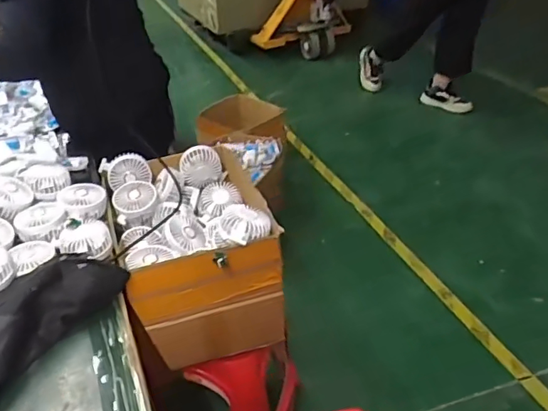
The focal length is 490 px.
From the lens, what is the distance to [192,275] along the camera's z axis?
0.78 meters

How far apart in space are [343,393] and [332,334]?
0.625ft

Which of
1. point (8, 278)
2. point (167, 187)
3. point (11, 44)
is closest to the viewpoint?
point (8, 278)

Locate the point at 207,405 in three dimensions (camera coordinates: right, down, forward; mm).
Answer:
(-171, 516, 1219)

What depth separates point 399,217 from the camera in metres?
2.04

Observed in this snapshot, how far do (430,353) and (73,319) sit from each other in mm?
1113

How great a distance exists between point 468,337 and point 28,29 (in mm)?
1406

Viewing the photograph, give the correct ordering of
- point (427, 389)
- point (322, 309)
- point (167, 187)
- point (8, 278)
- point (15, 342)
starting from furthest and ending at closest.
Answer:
point (322, 309) → point (427, 389) → point (167, 187) → point (8, 278) → point (15, 342)

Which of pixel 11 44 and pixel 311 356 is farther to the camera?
pixel 311 356

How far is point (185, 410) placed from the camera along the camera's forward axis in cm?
121.7

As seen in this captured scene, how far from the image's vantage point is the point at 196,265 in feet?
2.56

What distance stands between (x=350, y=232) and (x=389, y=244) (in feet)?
0.46

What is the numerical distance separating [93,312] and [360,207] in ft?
4.59

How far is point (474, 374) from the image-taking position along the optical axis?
1479mm

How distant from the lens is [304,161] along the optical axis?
2.10 meters

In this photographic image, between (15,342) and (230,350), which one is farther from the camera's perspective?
(230,350)

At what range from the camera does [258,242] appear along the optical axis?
2.608ft

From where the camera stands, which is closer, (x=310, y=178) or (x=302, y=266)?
(x=302, y=266)

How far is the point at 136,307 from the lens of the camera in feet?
2.54

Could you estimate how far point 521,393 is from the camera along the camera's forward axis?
1.36 metres

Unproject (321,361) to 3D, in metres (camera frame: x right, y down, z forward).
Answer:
(0.137, 0.468, 1.478)

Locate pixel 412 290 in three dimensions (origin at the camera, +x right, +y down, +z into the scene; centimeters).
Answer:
(43.6, 27.9, 165.7)

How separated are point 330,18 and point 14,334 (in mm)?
2449
